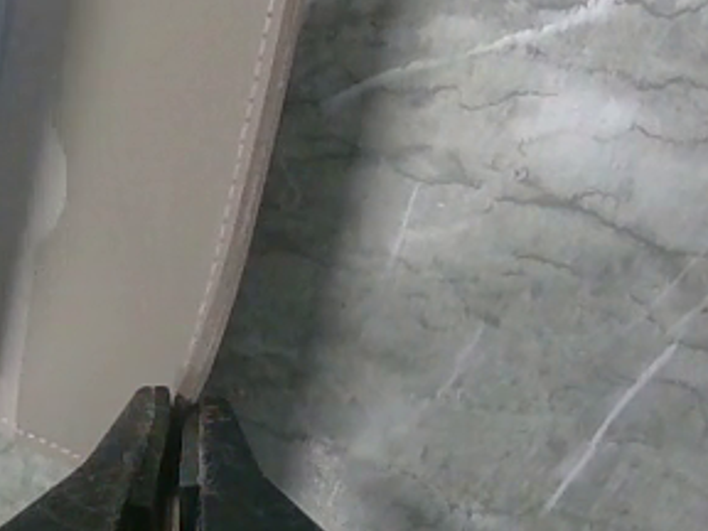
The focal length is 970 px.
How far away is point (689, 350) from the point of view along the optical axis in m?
0.141

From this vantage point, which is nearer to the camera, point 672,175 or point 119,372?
point 672,175

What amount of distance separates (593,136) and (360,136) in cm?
3.5

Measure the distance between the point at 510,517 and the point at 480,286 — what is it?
0.118 feet

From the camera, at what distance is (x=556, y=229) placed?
14.6 centimetres

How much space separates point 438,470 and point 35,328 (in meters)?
0.078

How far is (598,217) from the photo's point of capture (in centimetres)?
14.4

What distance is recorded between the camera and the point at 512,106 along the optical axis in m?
0.147

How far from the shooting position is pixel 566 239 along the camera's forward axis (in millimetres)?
146

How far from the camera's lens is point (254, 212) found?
14.8cm

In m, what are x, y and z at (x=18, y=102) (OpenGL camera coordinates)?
(-0.062, 0.030, -0.173)

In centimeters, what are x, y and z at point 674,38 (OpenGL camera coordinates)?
(4.3, 3.1, -13.8)

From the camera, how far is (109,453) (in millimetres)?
114

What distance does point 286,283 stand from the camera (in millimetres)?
163

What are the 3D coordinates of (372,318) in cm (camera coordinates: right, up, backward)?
(0.3, -0.9, -15.7)

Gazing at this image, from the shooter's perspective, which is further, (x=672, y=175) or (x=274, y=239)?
(x=274, y=239)

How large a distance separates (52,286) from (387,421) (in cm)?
6.5

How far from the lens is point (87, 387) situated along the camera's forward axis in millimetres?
167

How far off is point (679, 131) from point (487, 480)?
58 millimetres

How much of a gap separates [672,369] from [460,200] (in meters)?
0.039

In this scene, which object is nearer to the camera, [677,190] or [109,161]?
[677,190]
